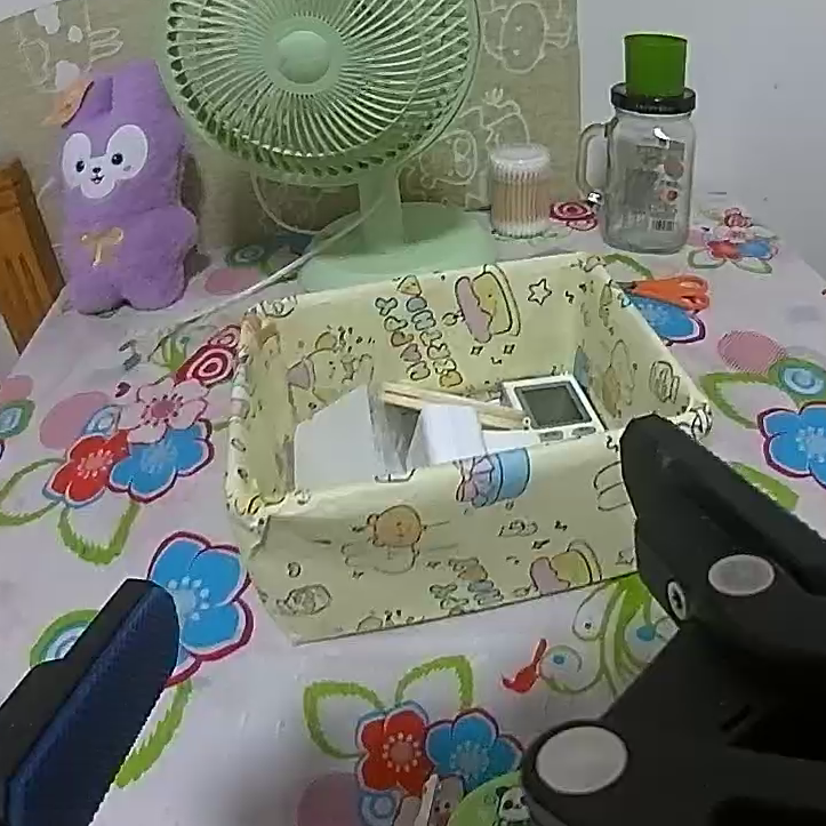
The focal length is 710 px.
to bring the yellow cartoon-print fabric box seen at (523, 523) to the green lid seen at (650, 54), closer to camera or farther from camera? farther
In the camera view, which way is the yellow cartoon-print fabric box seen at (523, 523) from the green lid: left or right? left
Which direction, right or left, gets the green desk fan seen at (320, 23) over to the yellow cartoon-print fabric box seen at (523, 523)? right
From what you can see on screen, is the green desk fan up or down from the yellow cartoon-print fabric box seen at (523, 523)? up
